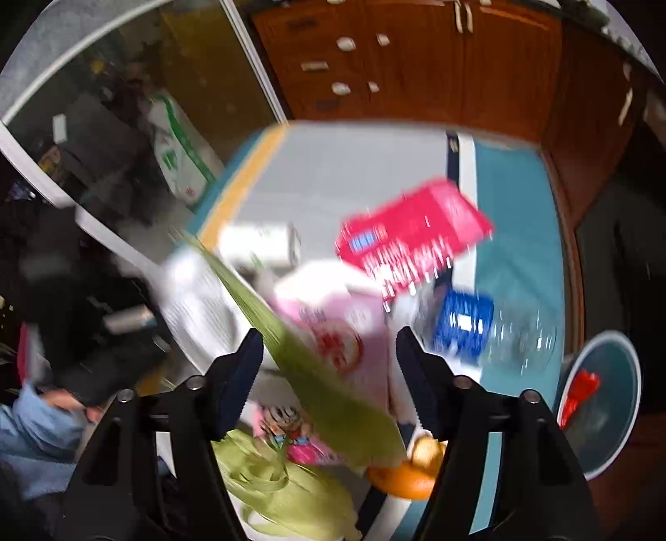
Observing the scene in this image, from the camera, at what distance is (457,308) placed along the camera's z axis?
0.182 m

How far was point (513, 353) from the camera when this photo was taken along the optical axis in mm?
202

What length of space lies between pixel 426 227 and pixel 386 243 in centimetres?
5.1

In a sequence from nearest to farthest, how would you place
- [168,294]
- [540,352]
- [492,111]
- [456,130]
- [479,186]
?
[168,294] < [540,352] < [479,186] < [492,111] < [456,130]

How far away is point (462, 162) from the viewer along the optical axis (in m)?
0.320

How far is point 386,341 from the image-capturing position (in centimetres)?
19.1

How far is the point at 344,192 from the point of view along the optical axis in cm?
34.2

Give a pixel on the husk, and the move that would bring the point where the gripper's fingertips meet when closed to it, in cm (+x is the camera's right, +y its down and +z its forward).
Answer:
(316, 366), offset (-1.1, 3.1, 4.0)

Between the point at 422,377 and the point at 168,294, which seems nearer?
the point at 422,377

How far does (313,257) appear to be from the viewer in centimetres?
30.7

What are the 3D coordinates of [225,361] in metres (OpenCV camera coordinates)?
(-0.039, 0.034, 0.086)

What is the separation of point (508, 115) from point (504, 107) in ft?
0.145

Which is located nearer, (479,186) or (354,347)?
(354,347)

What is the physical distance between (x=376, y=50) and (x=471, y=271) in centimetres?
95.6

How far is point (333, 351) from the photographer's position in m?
0.192

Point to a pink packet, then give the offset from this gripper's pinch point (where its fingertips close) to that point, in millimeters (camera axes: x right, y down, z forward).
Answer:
(333, 324), offset (1, 7, 69)

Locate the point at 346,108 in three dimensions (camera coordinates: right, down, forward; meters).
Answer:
(0.075, -0.734, 1.012)

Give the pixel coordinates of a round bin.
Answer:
(599, 399)

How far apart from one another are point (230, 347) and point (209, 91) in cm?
133.1

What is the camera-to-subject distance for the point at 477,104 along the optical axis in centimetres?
76.8
